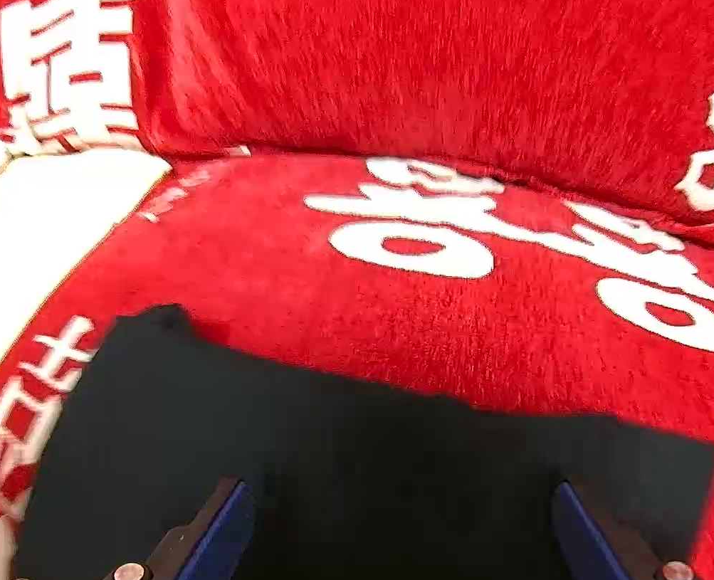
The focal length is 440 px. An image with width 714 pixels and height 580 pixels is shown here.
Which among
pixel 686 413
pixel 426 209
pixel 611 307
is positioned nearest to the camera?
pixel 686 413

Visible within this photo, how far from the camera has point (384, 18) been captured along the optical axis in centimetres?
33.9

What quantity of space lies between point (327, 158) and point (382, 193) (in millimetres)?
99

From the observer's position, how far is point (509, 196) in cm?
38.0

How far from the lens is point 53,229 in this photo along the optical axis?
394 mm

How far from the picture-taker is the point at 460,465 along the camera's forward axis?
0.446ft

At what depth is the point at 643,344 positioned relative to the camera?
23.9cm

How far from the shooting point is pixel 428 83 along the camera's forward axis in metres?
0.360

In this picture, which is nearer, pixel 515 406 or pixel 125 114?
pixel 515 406

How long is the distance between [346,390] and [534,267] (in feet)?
0.637

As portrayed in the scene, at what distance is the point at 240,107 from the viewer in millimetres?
443

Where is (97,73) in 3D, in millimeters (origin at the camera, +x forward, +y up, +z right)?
(474, 309, -353)

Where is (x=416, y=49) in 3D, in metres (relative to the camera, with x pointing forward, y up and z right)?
(0.345, 0.213, 0.045)

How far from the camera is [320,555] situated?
12.2 centimetres

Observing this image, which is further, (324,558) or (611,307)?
(611,307)

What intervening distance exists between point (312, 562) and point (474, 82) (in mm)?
366

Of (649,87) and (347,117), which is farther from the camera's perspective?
(347,117)

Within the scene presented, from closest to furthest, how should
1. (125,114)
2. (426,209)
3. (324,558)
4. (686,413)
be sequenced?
1. (324,558)
2. (686,413)
3. (426,209)
4. (125,114)

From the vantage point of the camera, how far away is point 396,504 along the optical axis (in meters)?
0.130

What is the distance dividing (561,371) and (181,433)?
0.196 m

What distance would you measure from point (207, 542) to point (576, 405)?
0.194 m

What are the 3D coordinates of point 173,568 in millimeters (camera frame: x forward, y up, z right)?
(71, -54, -39)

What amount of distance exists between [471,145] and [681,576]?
38.4 cm
